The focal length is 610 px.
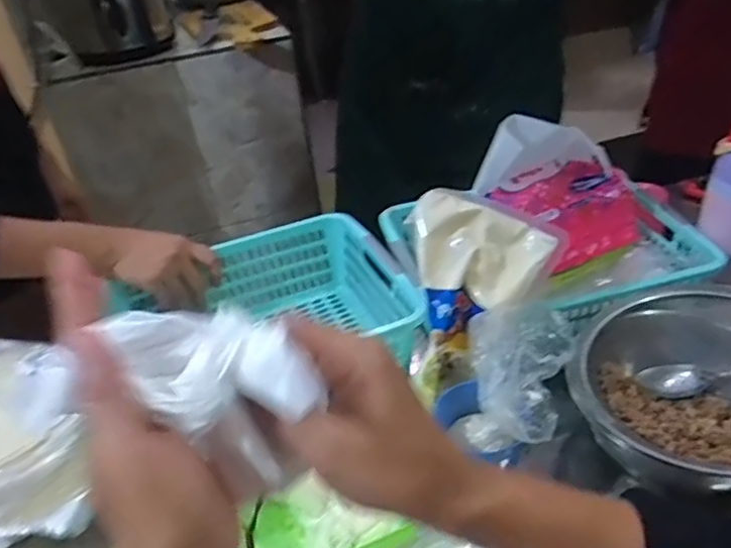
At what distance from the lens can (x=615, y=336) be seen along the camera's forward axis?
0.57 meters

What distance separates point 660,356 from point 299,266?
419mm

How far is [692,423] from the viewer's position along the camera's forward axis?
496 millimetres

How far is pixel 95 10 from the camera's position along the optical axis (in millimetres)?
1194

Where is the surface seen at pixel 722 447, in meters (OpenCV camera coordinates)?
(0.274, 0.134, 0.466)

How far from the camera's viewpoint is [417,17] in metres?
0.90

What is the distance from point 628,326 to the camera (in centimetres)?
57.8

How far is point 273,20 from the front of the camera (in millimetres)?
1376

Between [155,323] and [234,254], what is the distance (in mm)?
494

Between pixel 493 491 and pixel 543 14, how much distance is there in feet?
2.70

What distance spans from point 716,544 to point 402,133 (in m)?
0.79

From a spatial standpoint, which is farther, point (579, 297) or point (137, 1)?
point (137, 1)

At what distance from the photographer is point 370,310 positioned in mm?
724

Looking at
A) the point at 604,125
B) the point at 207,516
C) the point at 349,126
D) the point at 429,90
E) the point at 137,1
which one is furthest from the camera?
the point at 604,125

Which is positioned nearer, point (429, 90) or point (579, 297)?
point (579, 297)

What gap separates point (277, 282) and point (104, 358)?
0.54 meters

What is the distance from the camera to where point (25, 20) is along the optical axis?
1.10 metres

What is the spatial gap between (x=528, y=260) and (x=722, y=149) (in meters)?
0.26

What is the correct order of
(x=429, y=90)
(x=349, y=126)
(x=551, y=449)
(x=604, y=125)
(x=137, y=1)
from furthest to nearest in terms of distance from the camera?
(x=604, y=125) → (x=137, y=1) → (x=349, y=126) → (x=429, y=90) → (x=551, y=449)

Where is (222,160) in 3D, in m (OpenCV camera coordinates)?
(-0.326, -0.256, 1.409)

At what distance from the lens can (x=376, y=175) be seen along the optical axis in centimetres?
106.0

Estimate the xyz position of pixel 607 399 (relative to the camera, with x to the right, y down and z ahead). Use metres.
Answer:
(0.205, 0.107, 0.516)

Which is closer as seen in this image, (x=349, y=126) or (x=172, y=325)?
(x=172, y=325)
